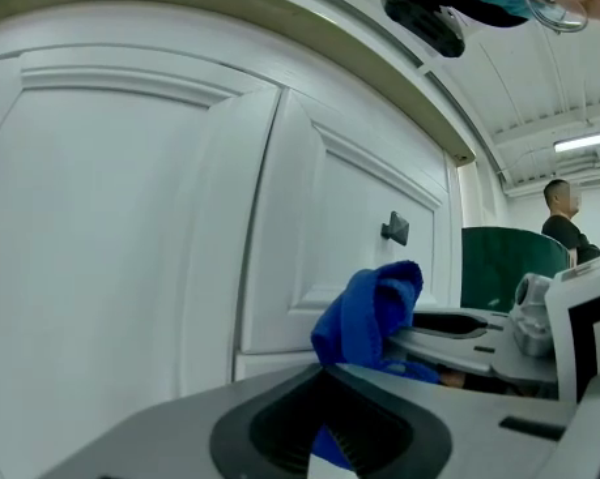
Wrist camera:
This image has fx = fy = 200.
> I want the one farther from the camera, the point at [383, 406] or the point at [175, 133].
The point at [175, 133].
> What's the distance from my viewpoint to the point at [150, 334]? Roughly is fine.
~0.10 metres.
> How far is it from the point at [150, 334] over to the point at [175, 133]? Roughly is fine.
~0.13 metres.
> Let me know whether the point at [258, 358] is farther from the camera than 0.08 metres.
Yes.
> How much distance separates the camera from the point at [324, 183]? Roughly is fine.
~0.17 metres.
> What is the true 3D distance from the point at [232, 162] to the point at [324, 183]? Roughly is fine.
~0.08 metres.
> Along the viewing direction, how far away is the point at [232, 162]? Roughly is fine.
~0.14 metres.
